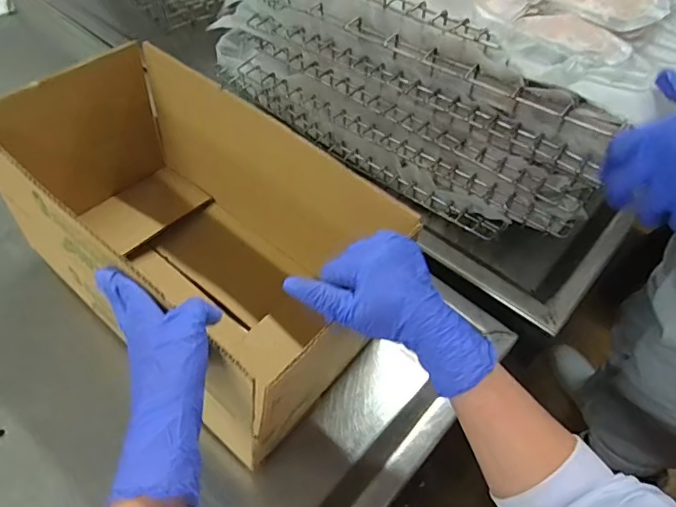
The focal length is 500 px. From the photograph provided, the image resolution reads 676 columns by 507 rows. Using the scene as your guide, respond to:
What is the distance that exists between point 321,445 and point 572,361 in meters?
1.19

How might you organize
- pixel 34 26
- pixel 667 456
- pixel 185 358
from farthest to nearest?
pixel 34 26 > pixel 667 456 > pixel 185 358

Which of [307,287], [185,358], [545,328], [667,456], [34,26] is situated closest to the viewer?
[185,358]

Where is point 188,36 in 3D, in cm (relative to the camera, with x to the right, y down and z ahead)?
(-29.3, -42.4, 97.8)

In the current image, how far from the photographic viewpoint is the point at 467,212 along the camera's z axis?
0.64 metres

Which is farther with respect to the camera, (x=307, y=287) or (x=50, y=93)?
(x=50, y=93)

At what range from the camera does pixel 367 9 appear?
0.56m

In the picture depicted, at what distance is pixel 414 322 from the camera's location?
14.37 inches

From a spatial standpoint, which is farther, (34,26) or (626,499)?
(34,26)

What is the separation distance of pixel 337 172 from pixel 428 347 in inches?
7.88

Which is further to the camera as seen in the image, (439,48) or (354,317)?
(439,48)

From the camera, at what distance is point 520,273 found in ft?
2.17

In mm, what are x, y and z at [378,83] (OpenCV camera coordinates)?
(50, -211, 627)

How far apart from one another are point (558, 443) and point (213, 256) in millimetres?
452

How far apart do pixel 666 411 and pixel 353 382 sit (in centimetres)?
45.7

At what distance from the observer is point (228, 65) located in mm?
750

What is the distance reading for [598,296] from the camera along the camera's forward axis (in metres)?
1.46

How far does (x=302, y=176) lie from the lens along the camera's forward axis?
1.710 feet

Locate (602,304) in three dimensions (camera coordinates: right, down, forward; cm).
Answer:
(76.6, 15.0, 145.9)

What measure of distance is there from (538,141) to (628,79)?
13.3 centimetres

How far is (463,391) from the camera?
370 mm

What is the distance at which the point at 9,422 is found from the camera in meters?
0.50

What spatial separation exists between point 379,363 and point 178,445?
0.995ft
